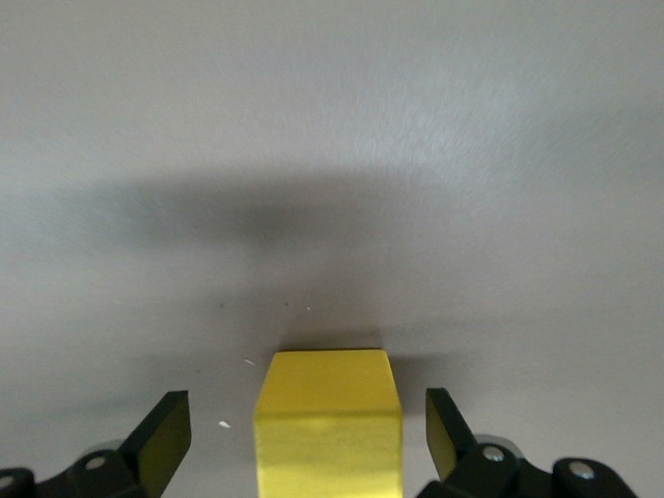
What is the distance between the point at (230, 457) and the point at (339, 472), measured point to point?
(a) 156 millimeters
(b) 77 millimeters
(b)
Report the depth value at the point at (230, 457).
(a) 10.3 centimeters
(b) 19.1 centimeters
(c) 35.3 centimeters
(b)
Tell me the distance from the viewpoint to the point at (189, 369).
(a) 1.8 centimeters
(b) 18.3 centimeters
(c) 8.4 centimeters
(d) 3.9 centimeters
(b)
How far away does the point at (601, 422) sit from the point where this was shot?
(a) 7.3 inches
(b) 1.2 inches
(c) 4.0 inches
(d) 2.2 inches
(a)
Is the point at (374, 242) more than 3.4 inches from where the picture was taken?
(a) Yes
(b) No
(a)
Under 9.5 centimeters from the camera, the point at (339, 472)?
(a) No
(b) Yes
(a)
